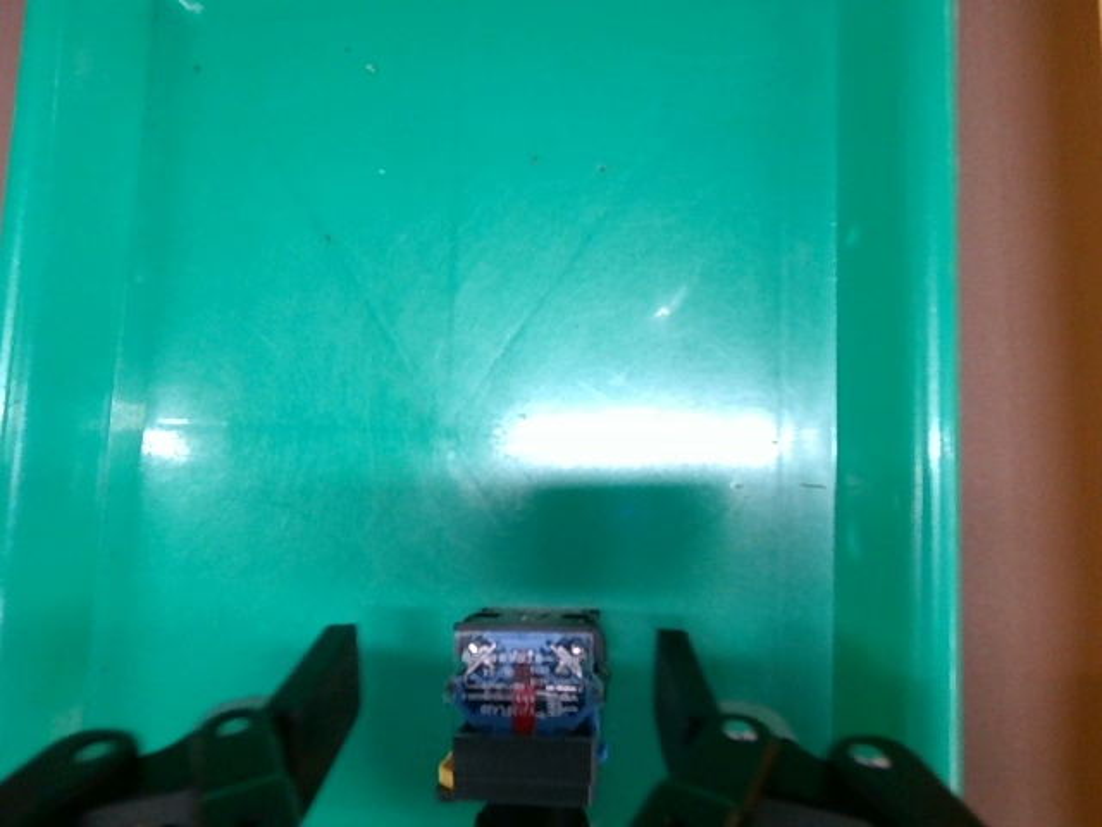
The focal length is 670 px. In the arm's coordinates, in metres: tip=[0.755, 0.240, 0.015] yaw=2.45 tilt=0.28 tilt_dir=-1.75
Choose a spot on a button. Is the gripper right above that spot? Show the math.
Button: at (520, 703)
Going straight down, the gripper lands at: (511, 659)
Gap right in the image ≈ 0.005 m
Gap up in the image ≈ -0.008 m
Image right, in the arm's axes = (cos(yaw), sin(yaw)) = (cos(2.45), sin(2.45)) = (-0.770, 0.638)
Image up, in the arm's axes = (-sin(yaw), cos(yaw)) = (-0.638, -0.770)
Move = gap right · image right + gap up · image up = 0.005 · (-0.770, 0.638) + (-0.008) · (-0.638, -0.770) = (0.001, 0.009) m
Goal = tip + move = (0.755, 0.240) + (0.001, 0.009) = (0.756, 0.249) m
Length of the move = √(0.001² + 0.009²) = 0.009 m
Lined up (within 0.02 m)? 0.009 < 0.02, so yes
